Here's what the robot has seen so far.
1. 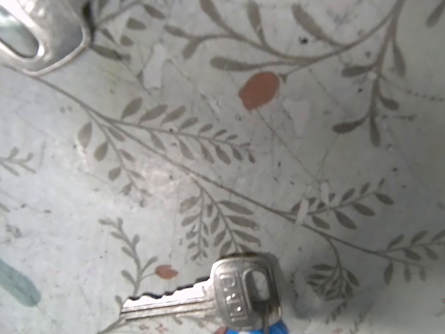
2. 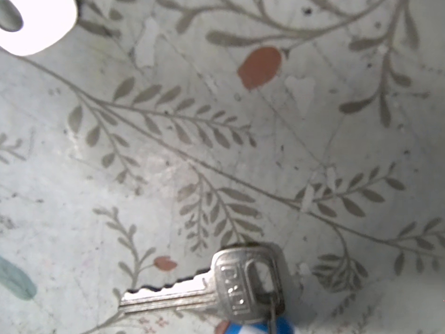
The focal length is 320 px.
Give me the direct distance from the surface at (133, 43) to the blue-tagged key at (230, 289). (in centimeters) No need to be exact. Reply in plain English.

A string stretched from the surface at (133, 43) to the blue-tagged key at (230, 289) would measure 7 cm.

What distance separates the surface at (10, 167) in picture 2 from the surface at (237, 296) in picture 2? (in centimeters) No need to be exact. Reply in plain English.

The actual distance between the surface at (10, 167) in picture 2 and the surface at (237, 296) in picture 2 is close to 7 cm.

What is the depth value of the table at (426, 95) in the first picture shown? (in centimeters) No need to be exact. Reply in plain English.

The table at (426, 95) in the first picture shown has a depth from the camera of 7 cm.

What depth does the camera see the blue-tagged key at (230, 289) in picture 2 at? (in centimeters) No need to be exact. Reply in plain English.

The blue-tagged key at (230, 289) in picture 2 sits 10 cm from the camera.

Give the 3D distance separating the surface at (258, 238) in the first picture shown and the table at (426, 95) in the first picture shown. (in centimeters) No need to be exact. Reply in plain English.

Taking depth into account, the surface at (258, 238) in the first picture shown and the table at (426, 95) in the first picture shown are 6 cm apart.

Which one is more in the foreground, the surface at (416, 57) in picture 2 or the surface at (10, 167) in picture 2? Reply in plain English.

Of the surface at (416, 57) in picture 2 and the surface at (10, 167) in picture 2, the lower depth value goes to the surface at (416, 57) in picture 2.

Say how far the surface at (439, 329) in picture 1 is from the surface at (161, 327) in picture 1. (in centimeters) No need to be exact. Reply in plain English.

The distance from the surface at (439, 329) in picture 1 to the surface at (161, 327) in picture 1 is 9 cm.

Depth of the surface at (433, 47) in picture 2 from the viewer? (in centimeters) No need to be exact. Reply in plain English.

Seen from the camera, the surface at (433, 47) in picture 2 lies at a depth of 6 cm.

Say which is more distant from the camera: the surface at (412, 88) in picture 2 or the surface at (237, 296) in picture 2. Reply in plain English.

As for the surface at (412, 88) in picture 2 and the surface at (237, 296) in picture 2, the farther away is the surface at (237, 296) in picture 2.

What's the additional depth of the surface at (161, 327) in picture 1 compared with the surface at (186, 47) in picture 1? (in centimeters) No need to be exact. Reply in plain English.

Measured from the camera, the surface at (161, 327) in picture 1 sits behind the surface at (186, 47) in picture 1 by 3 cm.

